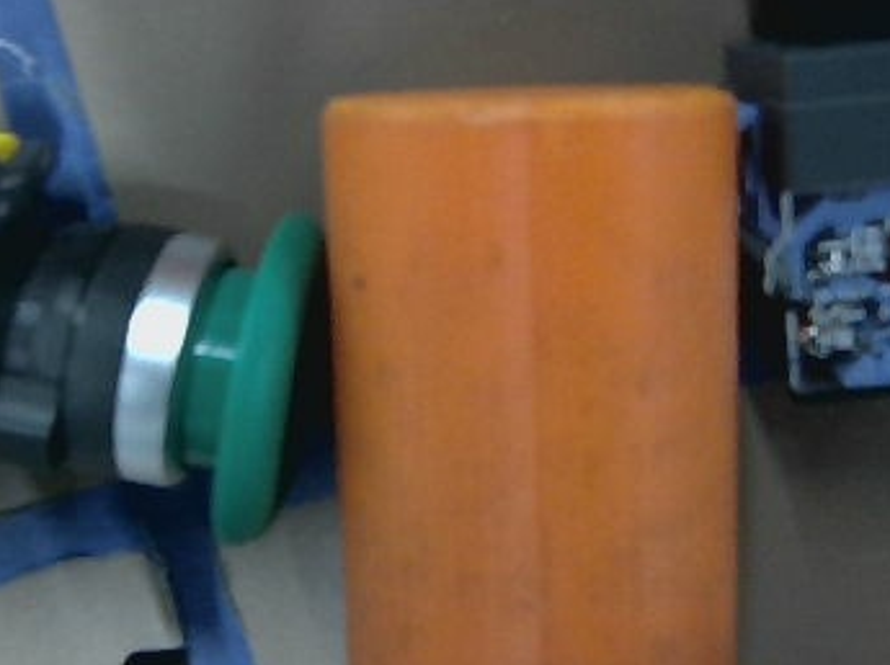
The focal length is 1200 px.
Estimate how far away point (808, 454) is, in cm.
16.7
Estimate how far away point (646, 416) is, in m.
0.121
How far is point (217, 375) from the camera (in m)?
0.130
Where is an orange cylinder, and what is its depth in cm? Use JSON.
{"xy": [532, 243], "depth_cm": 11.6}
